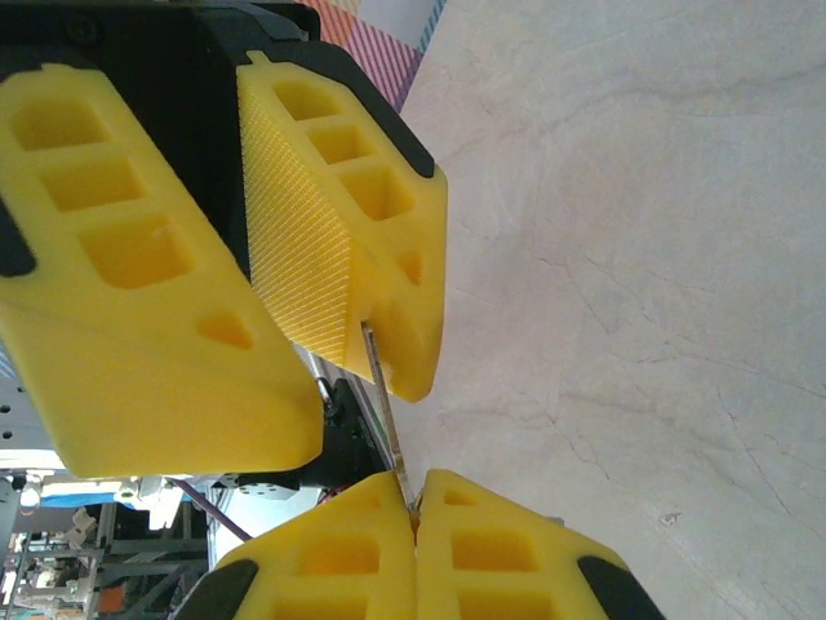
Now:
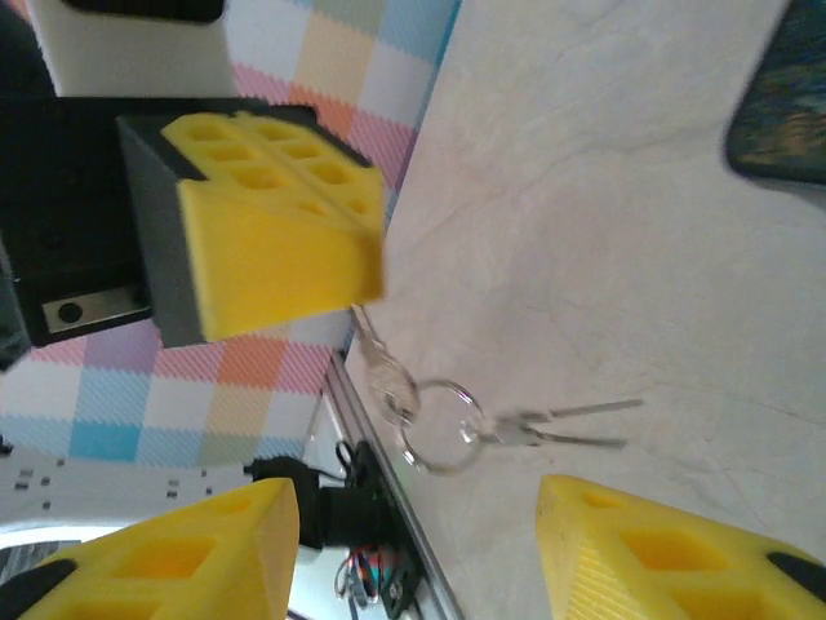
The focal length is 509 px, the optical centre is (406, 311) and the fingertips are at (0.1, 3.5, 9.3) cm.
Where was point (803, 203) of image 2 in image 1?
out of view
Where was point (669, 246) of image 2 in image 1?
[713, 209]
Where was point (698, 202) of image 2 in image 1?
[755, 164]
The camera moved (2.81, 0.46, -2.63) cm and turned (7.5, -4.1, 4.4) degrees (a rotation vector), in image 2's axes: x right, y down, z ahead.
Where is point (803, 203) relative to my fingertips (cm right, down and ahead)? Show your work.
In image 1: out of view, so can't triangulate
Estimated depth: about 22.3 cm
Right of the camera: about 17.6 cm
Down from the camera: about -4.8 cm
Offset = (right, down, depth) - fingertips = (17.6, -4.8, 22.3) - (0.1, 3.5, 9.3) = (17.5, -8.3, 13.0) cm
Between the fingers? no
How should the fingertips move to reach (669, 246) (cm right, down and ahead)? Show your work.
In image 1: (713, 209)
Lens distortion: small
Without the rotation = (713, 209) rotated by (-7.5, 4.1, -4.4) degrees = (751, 249)
Parallax in x = 751 - 669 = 82 px
Pixels from centre = 751 - 406 = 345 px
Depth = (focal length * move right - pixels from centre * move ahead) / parallax = (509 * 2.81 - 345 * (-2.63)) / 82 = (1430.29 - (-907.35)) / 82 = 2337.64 / 82 = 28.5 cm
Right of the camera = (x - centre x) * depth / focal length = (669 - 406) * 28.5 / 509 = 14.7 cm
Down from the camera = (y - centre y) * depth / focal length = (246 - 311) * 28.5 / 509 = -3.6 cm
Offset = (right, down, depth) - fingertips = (14.7, -3.6, 28.5) - (0.1, 3.5, 9.3) = (14.6, -7.1, 19.2) cm
Between the fingers? no
